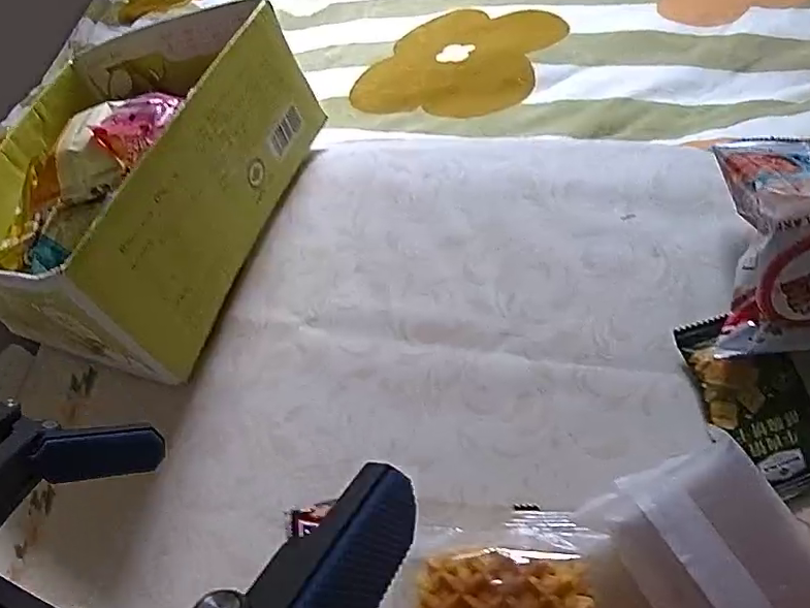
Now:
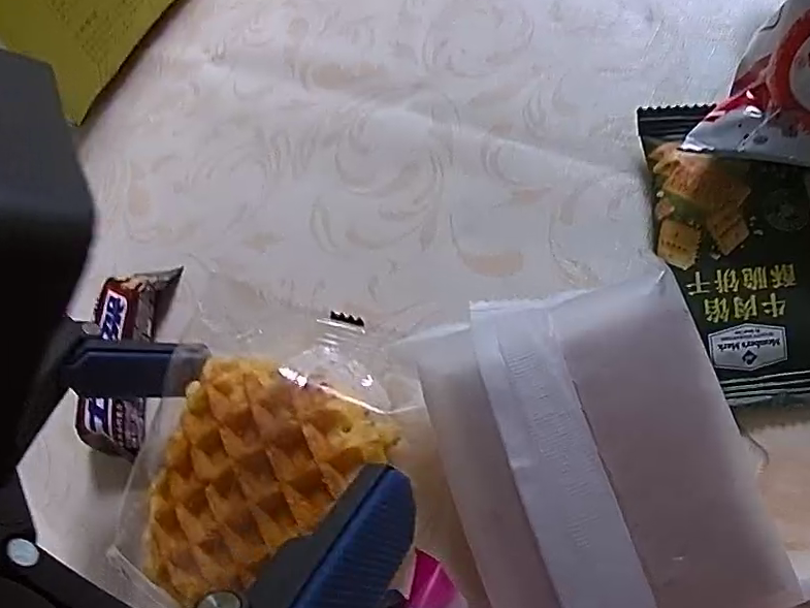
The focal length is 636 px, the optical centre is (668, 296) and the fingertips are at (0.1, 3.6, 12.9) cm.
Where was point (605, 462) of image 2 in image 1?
[730, 546]
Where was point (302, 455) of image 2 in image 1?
[531, 596]
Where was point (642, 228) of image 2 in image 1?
[698, 408]
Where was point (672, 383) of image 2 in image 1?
[752, 496]
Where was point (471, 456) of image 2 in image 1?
[651, 564]
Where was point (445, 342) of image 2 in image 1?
[612, 505]
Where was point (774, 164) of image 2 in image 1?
[772, 353]
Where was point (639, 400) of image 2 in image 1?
[737, 509]
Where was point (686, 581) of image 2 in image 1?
[790, 597]
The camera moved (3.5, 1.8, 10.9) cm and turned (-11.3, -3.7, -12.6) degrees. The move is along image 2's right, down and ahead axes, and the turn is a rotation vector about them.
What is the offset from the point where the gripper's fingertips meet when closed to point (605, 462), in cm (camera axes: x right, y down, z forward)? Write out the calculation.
In image 1: (730, 546)
Lens distortion: small
With the camera's turn undone = (730, 546) rotated by (11.3, 3.7, 12.6) degrees = (727, 423)
Shift in x = 727 - 605 = 122 px
Pixels from centre = 727 - 668 = 59 px
Depth = (focal length * move right - pixels from centre * move ahead) / shift = (636 * 3.5 - 59 * 10.9) / 122 = (2226 - 643.1) / 122 = 1582.9 / 122 = 13.0 cm
Right of the camera = (x - centre x) * depth / focal length = (605 - 668) * 13.0 / 636 = -1.3 cm
Down from the camera = (y - centre y) * depth / focal length = (462 - 296) * 13.0 / 636 = 3.4 cm
Offset = (right, down, depth) - fingertips = (-1.3, 3.4, 13.0) - (0.1, 3.6, 12.9) = (-1.4, -0.2, 0.1) cm
Between the fingers? yes
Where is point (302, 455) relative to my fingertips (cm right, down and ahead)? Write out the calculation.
In image 1: (531, 596)
Lens distortion: too large to triangulate
Depth by eye: about 13.7 cm
Right of the camera: about -9.2 cm
Down from the camera: about 4.0 cm
Offset = (right, down, depth) - fingertips = (-9.2, 4.0, 13.7) - (0.1, 3.6, 12.9) = (-9.3, 0.4, 0.8) cm
Between the fingers? no
